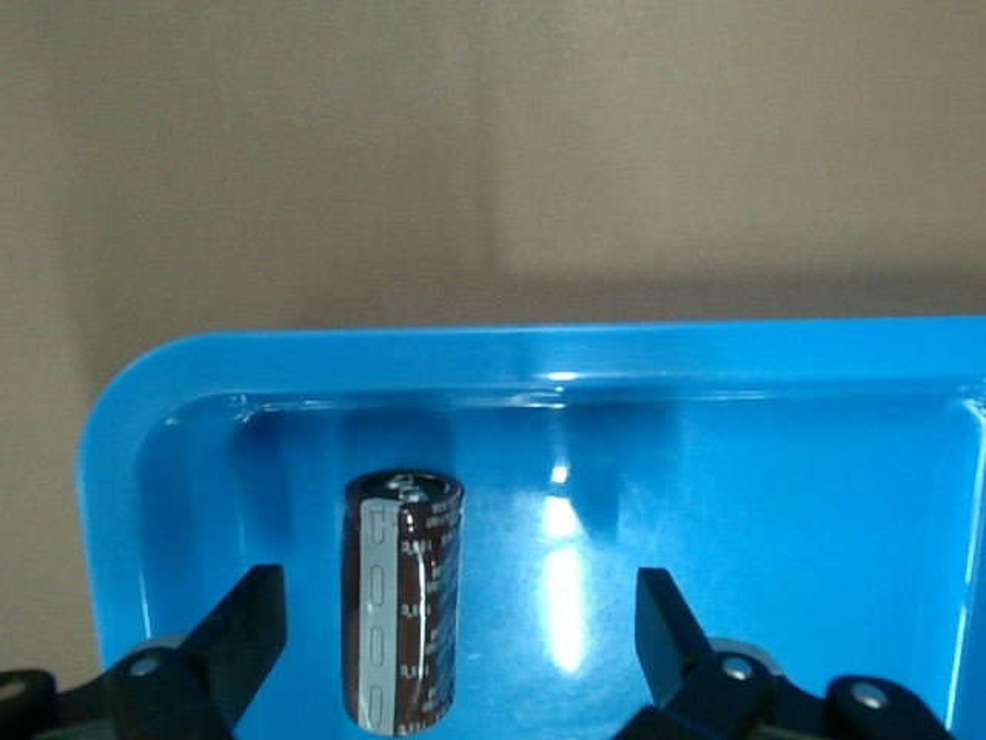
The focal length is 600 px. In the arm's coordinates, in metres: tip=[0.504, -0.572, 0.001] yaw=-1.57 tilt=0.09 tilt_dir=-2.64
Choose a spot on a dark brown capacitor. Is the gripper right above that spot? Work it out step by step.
Dark brown capacitor: pixel (404, 603)
Where the gripper would land: (460, 602)
Offset right in the image ~ -0.013 m
Offset up in the image ~ 0.011 m
Image right, in the arm's axes = (cos(yaw), sin(yaw)) = (cos(-1.57), sin(-1.57)) = (0.001, -1.000)
Image up, in the arm's axes = (-sin(yaw), cos(yaw)) = (1.000, 0.001)
Move = offset right * image right + offset up * image up = -0.013 * (0.001, -1.000) + 0.011 * (1.000, 0.001) = (0.011, 0.013) m
New position = tip + move = (0.504, -0.572) + (0.011, 0.013) = (0.515, -0.559) m
Length of the move = sqrt(0.011**2 + 0.013**2) = 0.017 m
Lined up (within 0.02 m)? 0.017 < 0.02, so yes
